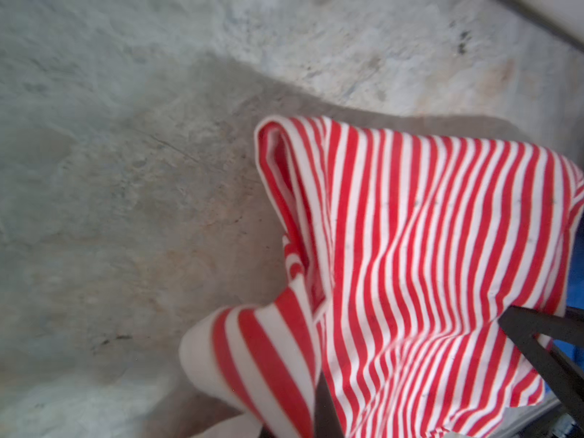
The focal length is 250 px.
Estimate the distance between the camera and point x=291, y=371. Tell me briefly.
6.8 centimeters or so.
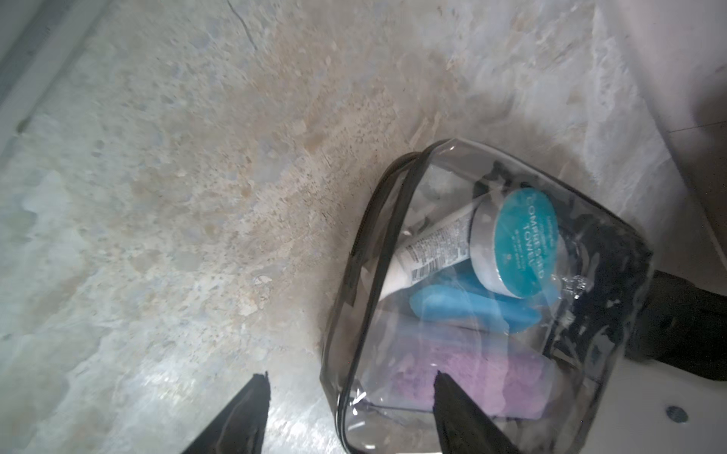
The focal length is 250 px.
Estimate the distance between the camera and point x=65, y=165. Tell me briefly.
9.9 centimeters or so.
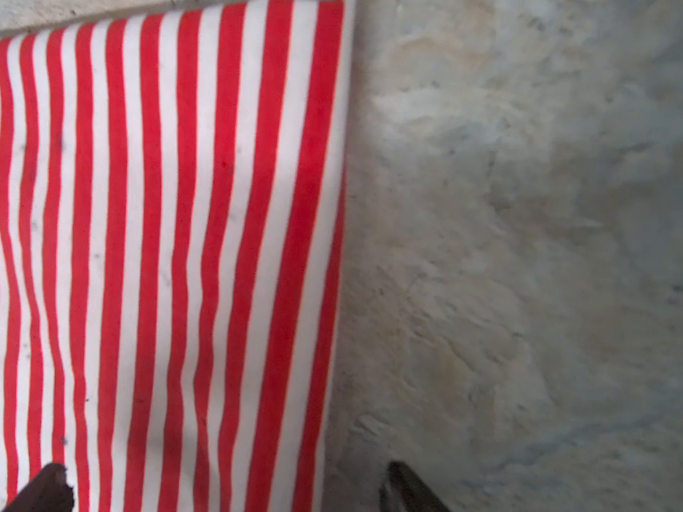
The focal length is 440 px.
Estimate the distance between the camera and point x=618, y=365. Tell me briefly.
9.7 centimeters or so.
